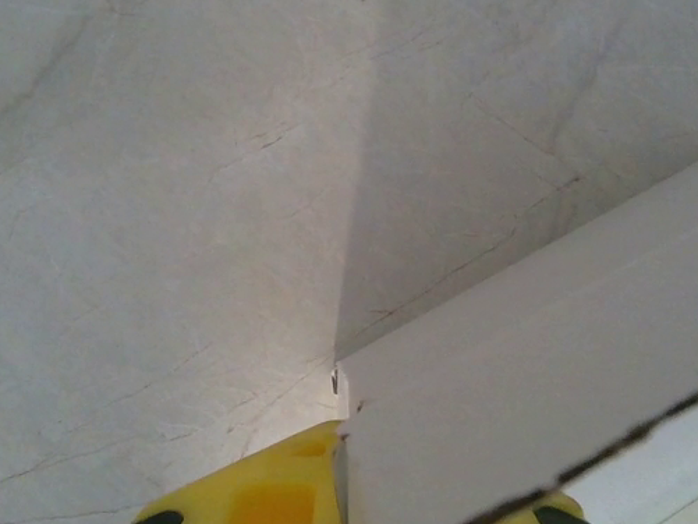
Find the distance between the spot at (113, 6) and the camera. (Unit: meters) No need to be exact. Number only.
0.19

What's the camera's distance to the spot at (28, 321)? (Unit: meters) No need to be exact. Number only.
0.19

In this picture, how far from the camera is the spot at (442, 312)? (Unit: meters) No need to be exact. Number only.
0.22

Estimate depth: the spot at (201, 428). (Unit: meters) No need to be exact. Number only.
0.21

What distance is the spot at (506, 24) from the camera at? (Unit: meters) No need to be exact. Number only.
0.21

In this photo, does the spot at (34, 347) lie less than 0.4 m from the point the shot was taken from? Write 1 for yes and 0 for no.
1

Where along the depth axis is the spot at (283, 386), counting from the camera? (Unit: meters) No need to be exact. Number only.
0.21

